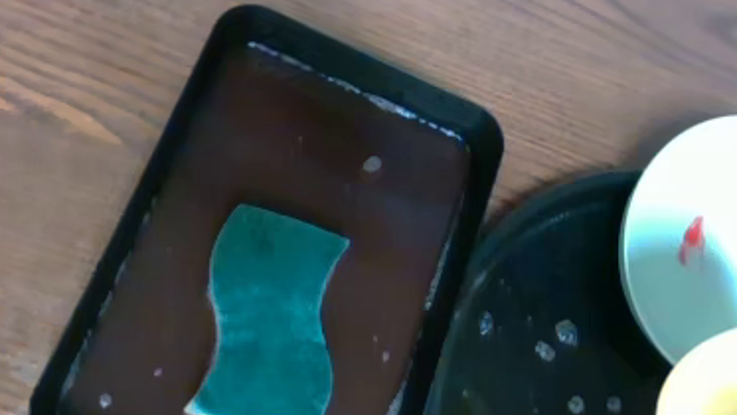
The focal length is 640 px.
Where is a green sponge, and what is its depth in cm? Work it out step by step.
Pixel: (265, 319)
Edge pixels: (213, 316), (322, 334)
Span in pixels = sqrt((322 - 213)^2 + (334 - 316)^2) = 110 px
Physical span ≈ 6.2 cm
Distance from the camera = focal length * physical span / span in pixels = 640 * 6.2 / 110 = 36.1 cm
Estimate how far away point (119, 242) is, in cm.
34.9
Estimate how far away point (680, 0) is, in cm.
50.6
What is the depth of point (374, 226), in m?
0.394
